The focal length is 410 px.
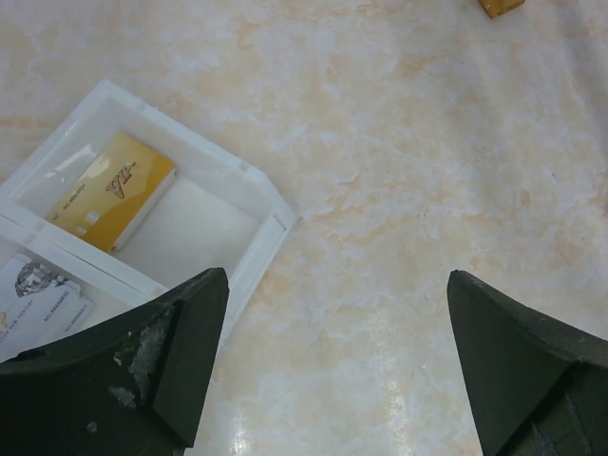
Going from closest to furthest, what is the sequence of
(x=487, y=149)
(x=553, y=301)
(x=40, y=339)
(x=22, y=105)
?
(x=40, y=339)
(x=22, y=105)
(x=553, y=301)
(x=487, y=149)

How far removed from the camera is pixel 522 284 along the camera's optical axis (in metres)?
0.433

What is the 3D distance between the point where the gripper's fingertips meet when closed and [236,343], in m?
0.237

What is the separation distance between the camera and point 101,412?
2.95 inches

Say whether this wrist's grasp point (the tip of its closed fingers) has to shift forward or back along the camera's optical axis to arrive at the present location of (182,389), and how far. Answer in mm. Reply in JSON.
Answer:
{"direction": "back", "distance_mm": 38}

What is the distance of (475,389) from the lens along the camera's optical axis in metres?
0.116

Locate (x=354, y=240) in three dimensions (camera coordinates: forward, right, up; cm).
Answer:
(40.8, 5.1, -1.3)

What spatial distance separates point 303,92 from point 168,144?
168 mm

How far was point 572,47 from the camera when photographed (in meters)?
0.550

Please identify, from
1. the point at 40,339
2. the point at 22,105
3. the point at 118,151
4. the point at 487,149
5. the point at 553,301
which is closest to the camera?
the point at 40,339

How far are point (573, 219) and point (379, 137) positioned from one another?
0.259 metres

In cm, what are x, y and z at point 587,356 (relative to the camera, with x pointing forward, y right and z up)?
(6.9, 5.1, -2.3)

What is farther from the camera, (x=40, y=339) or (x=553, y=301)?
(x=553, y=301)

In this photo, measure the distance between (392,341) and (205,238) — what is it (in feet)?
0.656

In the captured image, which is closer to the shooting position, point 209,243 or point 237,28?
point 209,243

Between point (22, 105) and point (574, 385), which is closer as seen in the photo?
point (574, 385)

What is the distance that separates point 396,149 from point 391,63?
0.367 feet

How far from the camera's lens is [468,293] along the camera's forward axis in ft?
0.395

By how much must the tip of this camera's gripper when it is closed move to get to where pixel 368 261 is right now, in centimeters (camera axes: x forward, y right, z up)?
(25.6, 5.3, -1.4)

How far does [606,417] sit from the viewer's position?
58 mm

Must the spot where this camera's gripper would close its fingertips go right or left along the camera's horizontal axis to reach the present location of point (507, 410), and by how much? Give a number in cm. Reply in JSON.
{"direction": "right", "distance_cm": 3.7}

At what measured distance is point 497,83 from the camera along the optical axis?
50.2 cm

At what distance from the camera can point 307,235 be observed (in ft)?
1.312

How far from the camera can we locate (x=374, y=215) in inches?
16.53

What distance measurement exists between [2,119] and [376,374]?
40.3cm

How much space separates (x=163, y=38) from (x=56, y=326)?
290 mm

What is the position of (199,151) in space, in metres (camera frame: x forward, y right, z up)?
(0.322, -0.079, 0.059)
